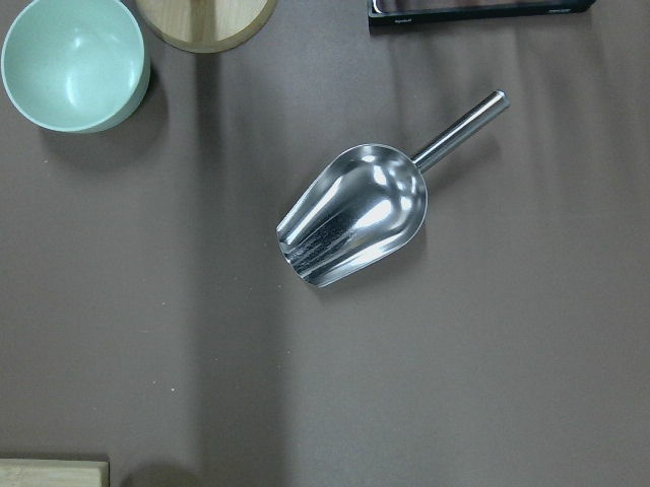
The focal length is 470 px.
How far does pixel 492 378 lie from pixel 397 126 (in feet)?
0.83

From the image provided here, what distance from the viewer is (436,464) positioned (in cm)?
43.2

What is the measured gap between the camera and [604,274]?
0.43 m

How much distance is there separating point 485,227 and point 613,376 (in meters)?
0.18

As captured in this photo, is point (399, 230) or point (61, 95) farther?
point (61, 95)

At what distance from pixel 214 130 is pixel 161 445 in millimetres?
311

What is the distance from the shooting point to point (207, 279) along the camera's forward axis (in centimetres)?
45.7

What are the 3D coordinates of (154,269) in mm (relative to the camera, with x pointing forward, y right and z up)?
(461, -168, -27)

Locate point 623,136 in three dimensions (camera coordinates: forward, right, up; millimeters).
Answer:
(440, 279, 99)

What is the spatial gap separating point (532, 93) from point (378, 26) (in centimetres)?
16.3

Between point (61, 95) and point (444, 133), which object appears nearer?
point (444, 133)

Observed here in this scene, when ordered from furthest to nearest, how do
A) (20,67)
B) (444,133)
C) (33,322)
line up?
1. (33,322)
2. (20,67)
3. (444,133)

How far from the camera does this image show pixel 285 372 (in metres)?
0.45

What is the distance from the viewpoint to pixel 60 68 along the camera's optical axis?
0.46m

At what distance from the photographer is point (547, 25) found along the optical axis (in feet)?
1.48

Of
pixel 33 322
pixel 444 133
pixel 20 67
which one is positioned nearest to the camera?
pixel 444 133

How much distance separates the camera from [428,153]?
1.338ft

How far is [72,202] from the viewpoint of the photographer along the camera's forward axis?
18.54 inches

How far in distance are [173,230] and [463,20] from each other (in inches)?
13.82

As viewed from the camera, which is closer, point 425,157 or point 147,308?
point 425,157

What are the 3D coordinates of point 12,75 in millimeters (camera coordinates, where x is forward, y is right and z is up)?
(428, -288, 153)

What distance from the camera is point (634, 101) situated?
0.44 m

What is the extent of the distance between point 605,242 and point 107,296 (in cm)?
47.9
